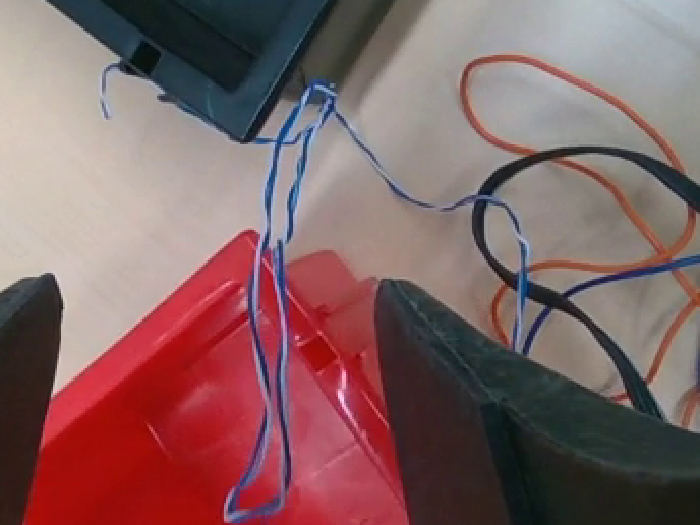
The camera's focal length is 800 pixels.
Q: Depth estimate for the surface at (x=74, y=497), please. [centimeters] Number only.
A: 24.4
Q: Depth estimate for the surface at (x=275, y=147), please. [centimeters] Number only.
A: 26.1
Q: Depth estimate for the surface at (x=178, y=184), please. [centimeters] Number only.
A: 28.2
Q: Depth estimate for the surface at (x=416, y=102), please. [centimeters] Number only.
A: 25.7
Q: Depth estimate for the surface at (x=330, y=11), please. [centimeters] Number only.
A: 18.6
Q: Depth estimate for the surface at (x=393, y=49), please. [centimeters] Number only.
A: 25.6
